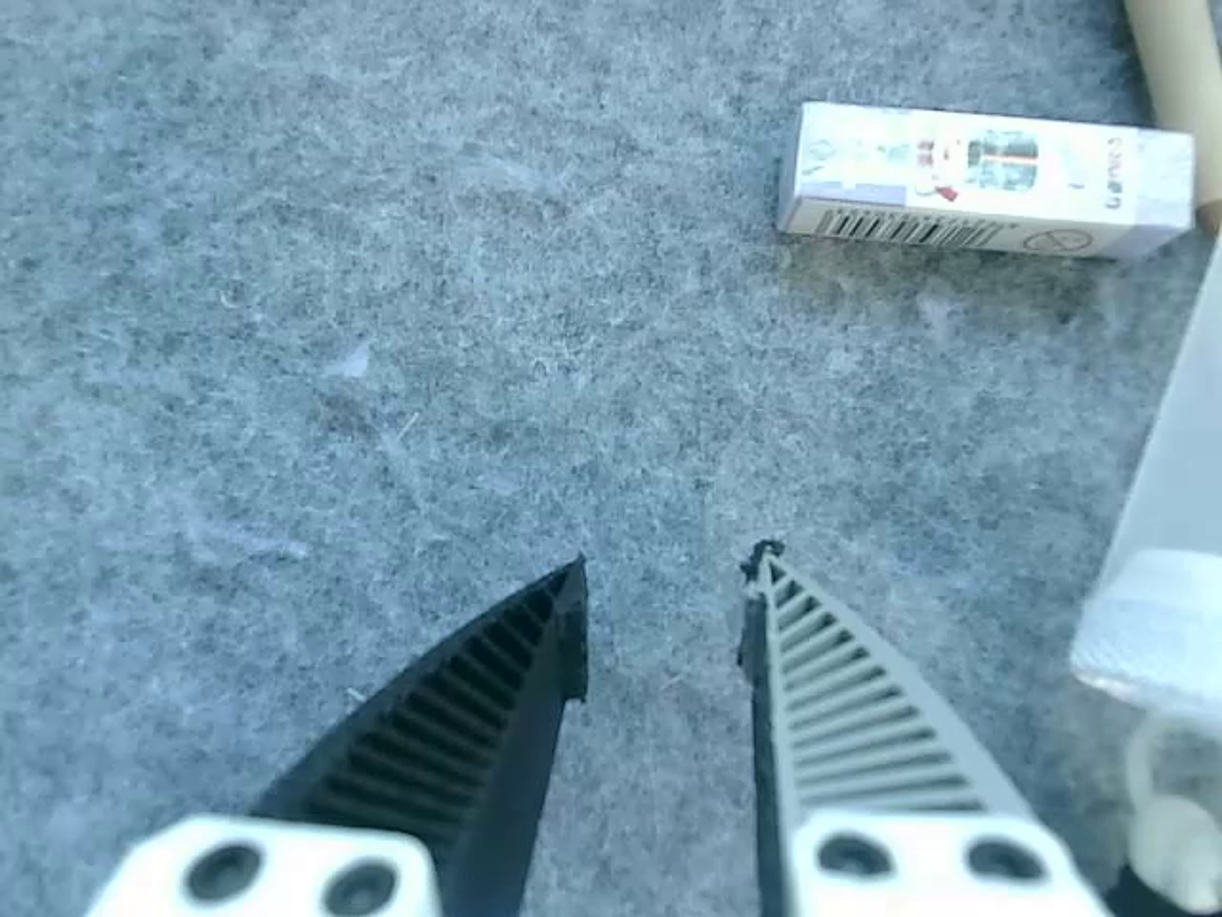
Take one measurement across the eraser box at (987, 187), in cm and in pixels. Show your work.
Physical span ≈ 2.4 cm
Endpoints: (982, 250), (993, 114)
Apparent span = sqrt((993 - 982)^2 + (250 - 114)^2) = 136 px
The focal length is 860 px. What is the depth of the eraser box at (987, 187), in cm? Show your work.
Depth = focal length * physical span / apparent span = 860 * 2.4 / 136 = 15.2 cm
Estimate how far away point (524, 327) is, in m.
0.168
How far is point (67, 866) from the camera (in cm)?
15.1
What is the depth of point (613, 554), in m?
0.161
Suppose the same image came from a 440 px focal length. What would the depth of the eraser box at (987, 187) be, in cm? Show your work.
Depth = focal length * physical span / apparent span = 440 * 2.4 / 136 = 7.8 cm
